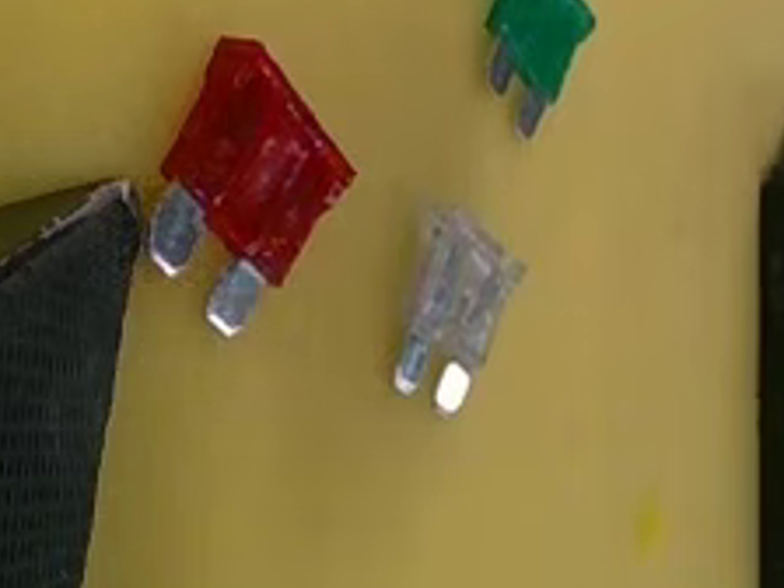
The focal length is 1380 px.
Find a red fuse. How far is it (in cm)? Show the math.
Position in the image: (250, 169)
Edge pixels: (174, 275), (296, 95)
Size in pixels = √((296 − 174)² + (275 − 95)²) = 217 px
Physical size ≈ 1.8 cm
Depth = focal length × physical size ÷ size in pixels = 1380 × 1.8 ÷ 217 = 11.4 cm
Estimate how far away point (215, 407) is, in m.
0.111
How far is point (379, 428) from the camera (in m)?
0.134
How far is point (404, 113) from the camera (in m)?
0.137
